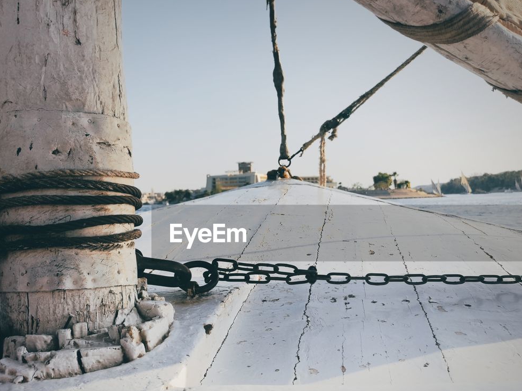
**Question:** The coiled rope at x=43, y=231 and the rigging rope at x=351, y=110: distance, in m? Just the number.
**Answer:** 2.16

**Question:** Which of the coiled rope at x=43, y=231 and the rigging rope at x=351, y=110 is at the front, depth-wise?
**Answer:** coiled rope

